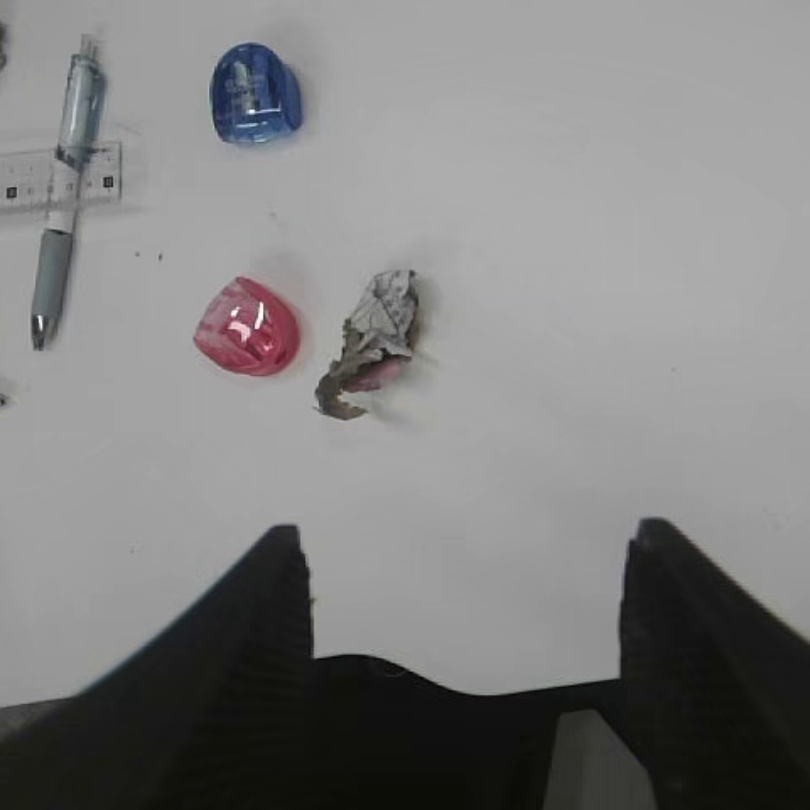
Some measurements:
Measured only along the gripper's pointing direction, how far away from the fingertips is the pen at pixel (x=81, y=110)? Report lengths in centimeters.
30.7cm
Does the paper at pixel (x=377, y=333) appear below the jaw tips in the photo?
No
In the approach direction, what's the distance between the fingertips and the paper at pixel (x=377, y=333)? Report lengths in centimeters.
21.8cm
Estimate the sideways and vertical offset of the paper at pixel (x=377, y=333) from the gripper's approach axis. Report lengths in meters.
0.031m to the left, then 0.053m down
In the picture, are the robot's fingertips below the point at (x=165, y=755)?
No
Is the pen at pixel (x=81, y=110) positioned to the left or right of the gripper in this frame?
Left
